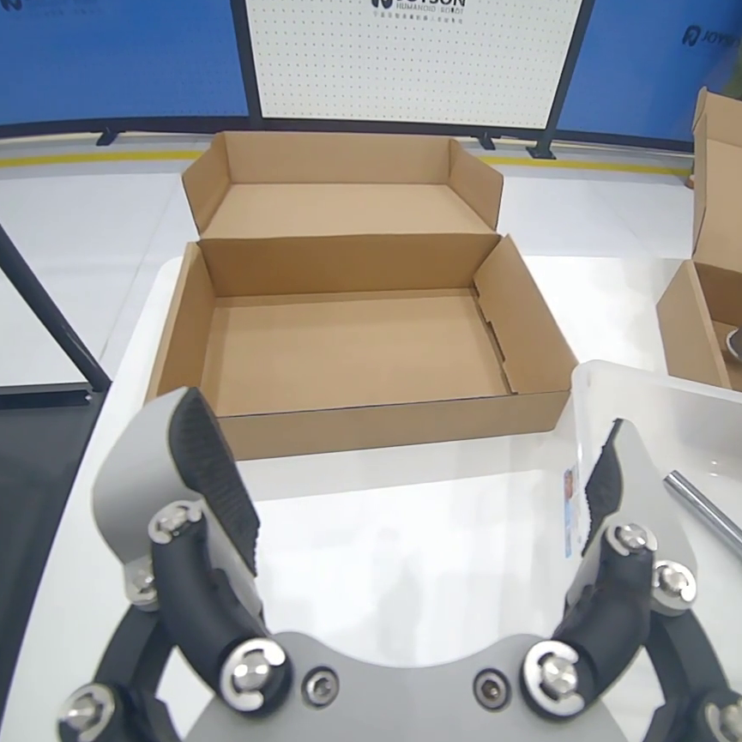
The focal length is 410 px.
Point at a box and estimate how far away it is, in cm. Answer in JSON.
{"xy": [349, 301], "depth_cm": 47.3}
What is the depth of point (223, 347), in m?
0.424
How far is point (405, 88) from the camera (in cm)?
176.9
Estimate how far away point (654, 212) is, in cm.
178.5
